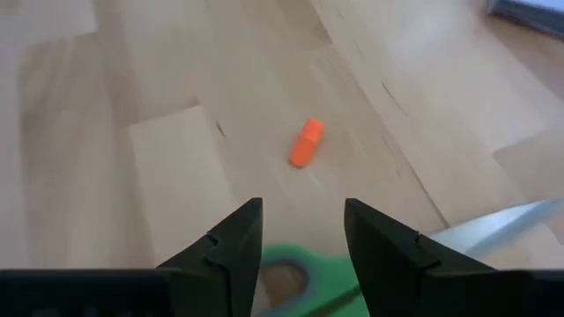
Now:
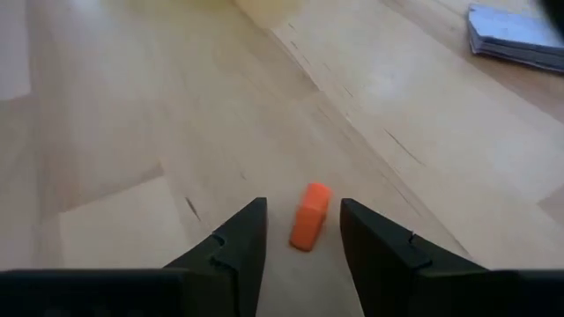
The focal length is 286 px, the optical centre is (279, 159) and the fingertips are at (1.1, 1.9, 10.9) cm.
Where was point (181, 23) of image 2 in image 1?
out of view
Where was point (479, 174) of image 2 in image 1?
[452, 126]
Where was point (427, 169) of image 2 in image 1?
[410, 118]
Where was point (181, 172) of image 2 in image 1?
[213, 103]
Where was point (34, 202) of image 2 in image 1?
[112, 116]
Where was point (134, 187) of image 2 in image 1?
[179, 113]
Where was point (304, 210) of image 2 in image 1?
[302, 139]
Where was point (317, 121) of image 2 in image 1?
[324, 70]
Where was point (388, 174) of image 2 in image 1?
[375, 120]
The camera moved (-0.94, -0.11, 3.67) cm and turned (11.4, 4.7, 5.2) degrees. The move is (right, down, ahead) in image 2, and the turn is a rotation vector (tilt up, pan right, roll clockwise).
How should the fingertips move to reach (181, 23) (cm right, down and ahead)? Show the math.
Same point in image 1: out of view, so can't triangulate
Depth by eye ≈ 20.0 cm
Right of the camera = (x - centre x) × depth / focal length = (181 - 279) × 20.0 / 286 = -6.9 cm
Down from the camera = (y - centre y) × depth / focal length = (23 - 159) × 20.0 / 286 = -9.5 cm
From the fingertips = (right, down, depth) - fingertips = (-6.9, -9.5, 20.0) - (1.1, 1.9, 10.9) = (-8.0, -11.4, 9.1) cm
Between the fingers? no
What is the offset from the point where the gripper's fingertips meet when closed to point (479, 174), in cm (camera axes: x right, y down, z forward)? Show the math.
Same point in image 1: (452, 126)
Lens distortion: small
Corrected for the turn = (452, 126) rotated by (-11.4, -4.7, -5.2) degrees = (419, 170)
Shift in x = 419 - 479 = -60 px
Pixels from centre = 419 - 279 = 140 px
Depth = (focal length × move right - pixels from centre × move ahead) / shift = (286 × (-0.94) - 140 × 3.67) / (-60) = (-268.84 - 513.8) / (-60) = -782.64 / (-60) = 13.0 cm
Right of the camera = (x - centre x) × depth / focal length = (479 - 279) × 13.0 / 286 = 9.1 cm
Down from the camera = (y - centre y) × depth / focal length = (174 - 159) × 13.0 / 286 = 0.7 cm
From the fingertips = (right, down, depth) - fingertips = (9.1, 0.7, 13.0) - (1.1, 1.9, 10.9) = (8.0, -1.2, 2.1) cm
Between the fingers? no
